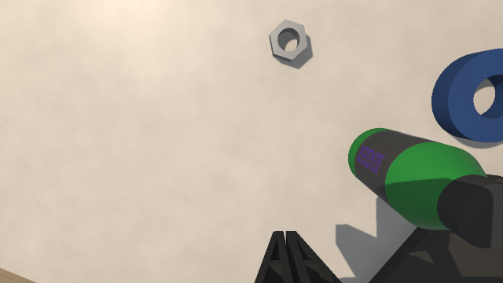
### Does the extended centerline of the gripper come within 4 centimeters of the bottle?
no

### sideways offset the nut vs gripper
right: 1.4 centimeters

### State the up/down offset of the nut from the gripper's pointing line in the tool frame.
up: 11.7 centimeters

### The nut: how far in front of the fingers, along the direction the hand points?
10.3 centimeters

